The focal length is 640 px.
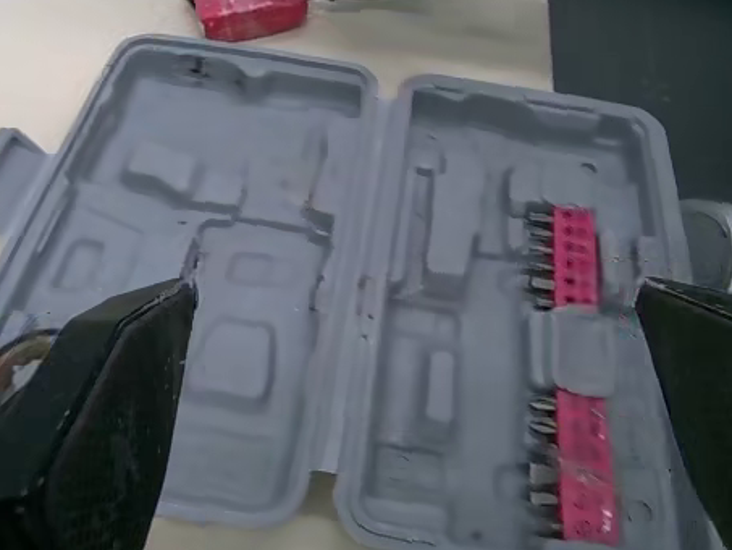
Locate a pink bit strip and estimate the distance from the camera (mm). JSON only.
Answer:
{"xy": [585, 456], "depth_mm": 202}

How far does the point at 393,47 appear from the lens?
32.6cm

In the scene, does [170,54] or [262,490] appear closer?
[262,490]

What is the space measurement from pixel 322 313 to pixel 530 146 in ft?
0.439

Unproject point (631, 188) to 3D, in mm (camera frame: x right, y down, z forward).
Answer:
(114, -37, 271)

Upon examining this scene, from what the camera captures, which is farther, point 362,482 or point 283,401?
point 283,401

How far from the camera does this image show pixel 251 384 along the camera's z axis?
0.217m

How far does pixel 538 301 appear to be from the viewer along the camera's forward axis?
0.236 m

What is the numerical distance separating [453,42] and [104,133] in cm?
18.2

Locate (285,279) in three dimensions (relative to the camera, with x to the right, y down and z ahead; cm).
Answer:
(-3.1, 0.2, 24.3)

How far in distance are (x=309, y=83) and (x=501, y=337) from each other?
14.0cm

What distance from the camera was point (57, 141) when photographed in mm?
276

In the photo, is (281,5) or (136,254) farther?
(281,5)

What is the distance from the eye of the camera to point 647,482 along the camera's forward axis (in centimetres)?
21.3

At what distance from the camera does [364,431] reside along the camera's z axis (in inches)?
7.78

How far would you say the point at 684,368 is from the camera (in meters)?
0.089

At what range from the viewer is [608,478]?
0.199 m

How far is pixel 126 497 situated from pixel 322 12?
31.4cm
